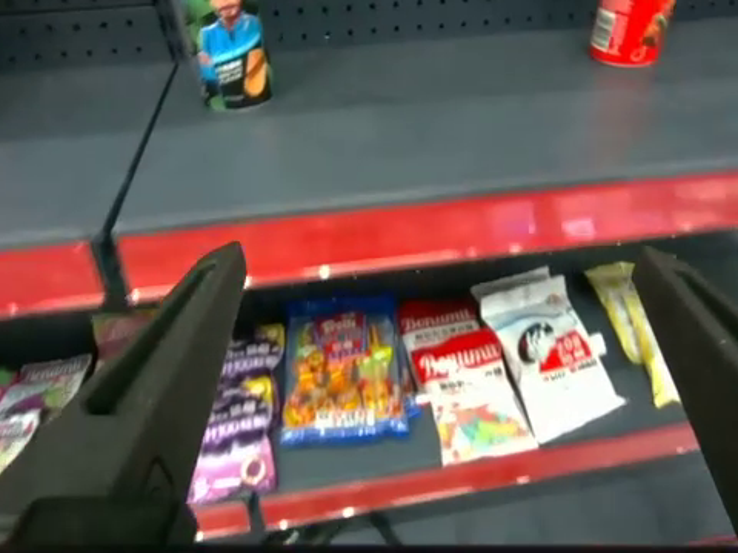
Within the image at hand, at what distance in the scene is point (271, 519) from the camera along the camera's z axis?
23.97 inches

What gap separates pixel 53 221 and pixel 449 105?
305mm

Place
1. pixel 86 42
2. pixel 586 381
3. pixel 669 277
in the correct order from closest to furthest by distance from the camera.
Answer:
1. pixel 669 277
2. pixel 86 42
3. pixel 586 381

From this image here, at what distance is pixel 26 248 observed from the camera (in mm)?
321

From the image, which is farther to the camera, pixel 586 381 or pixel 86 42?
pixel 586 381

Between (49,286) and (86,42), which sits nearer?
(49,286)

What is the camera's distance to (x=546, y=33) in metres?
0.540

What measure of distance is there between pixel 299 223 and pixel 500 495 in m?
0.826

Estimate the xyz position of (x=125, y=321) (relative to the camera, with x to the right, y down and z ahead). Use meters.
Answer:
(-0.345, 0.066, 0.735)

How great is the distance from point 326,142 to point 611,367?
53.8cm

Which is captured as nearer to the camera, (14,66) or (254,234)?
(254,234)

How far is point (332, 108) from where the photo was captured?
1.415 feet

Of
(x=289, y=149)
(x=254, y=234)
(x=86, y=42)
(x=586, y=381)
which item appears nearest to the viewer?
(x=254, y=234)

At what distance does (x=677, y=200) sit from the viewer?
1.083ft

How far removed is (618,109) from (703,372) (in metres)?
0.371

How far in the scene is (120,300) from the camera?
0.333 meters

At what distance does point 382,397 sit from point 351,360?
0.230 feet

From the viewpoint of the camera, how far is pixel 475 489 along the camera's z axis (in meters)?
0.626

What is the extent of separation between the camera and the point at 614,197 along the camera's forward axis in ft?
1.073

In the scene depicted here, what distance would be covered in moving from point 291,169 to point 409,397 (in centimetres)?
39.6

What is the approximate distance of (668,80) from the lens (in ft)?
1.424

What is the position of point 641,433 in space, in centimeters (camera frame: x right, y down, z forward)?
(35.9, 20.8, 62.6)

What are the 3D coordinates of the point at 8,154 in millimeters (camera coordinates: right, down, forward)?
(-280, -95, 411)
